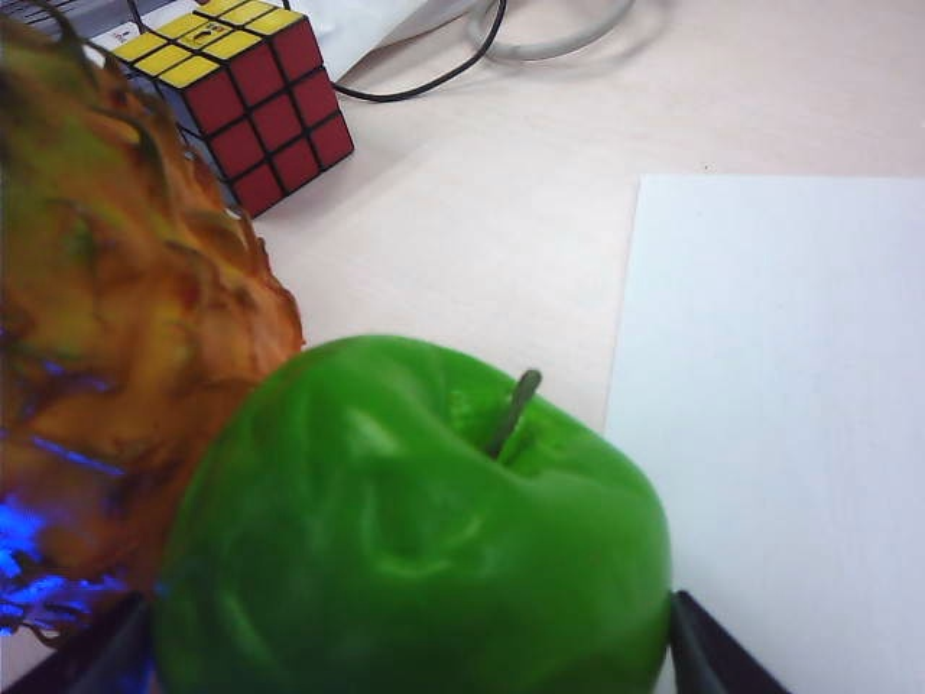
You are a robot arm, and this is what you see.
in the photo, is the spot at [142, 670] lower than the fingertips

yes

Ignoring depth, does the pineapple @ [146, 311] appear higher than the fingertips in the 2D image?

yes

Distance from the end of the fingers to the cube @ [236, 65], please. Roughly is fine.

21 cm

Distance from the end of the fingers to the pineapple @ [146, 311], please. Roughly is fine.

6 cm

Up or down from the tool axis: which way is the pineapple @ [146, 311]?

up

